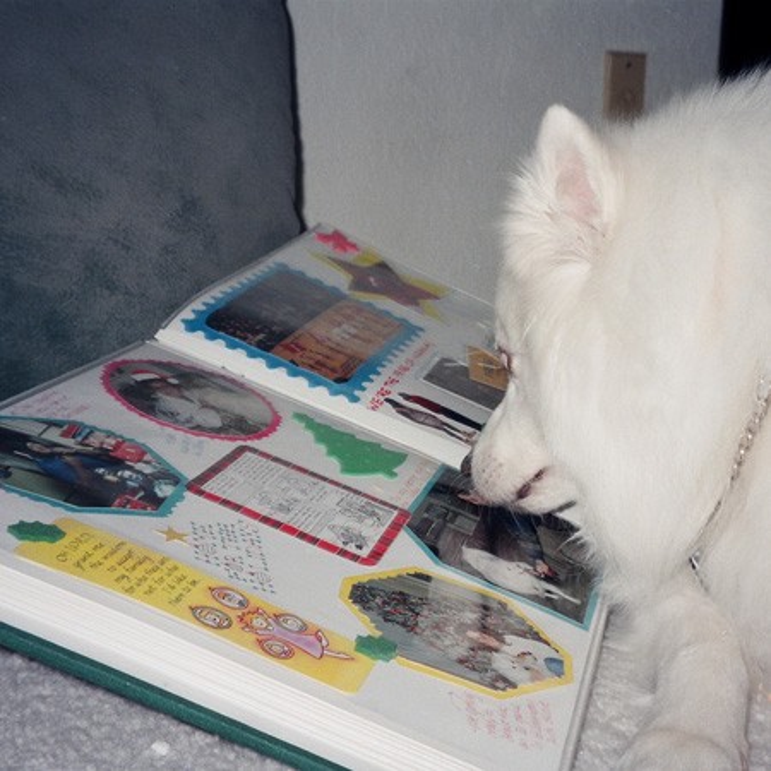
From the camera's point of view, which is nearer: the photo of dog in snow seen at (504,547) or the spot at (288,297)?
The photo of dog in snow seen at (504,547).
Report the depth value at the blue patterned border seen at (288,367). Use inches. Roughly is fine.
44 inches.
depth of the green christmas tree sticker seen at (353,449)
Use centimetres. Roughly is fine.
106 centimetres.
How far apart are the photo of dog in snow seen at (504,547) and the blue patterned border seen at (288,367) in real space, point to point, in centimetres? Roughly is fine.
20 centimetres.
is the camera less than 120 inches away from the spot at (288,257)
Yep.
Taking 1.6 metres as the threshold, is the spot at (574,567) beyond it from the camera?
Nope.
